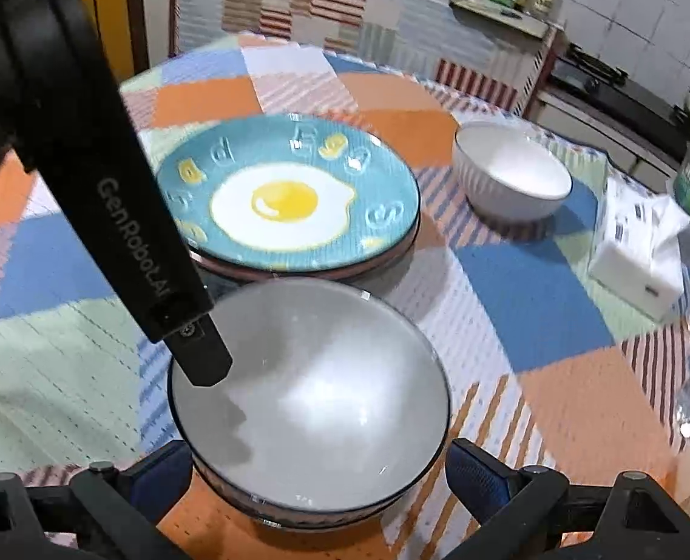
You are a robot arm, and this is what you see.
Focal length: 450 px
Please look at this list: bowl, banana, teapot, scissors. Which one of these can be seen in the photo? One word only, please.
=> Bowl
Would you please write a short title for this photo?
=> Crockery on a Colourful Table
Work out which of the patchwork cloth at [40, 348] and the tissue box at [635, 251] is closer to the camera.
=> the patchwork cloth
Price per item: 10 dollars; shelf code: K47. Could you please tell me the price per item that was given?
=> The price per item is 10 dollars.
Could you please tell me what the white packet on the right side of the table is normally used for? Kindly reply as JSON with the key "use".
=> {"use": "wiping hands, faces or small spills"}
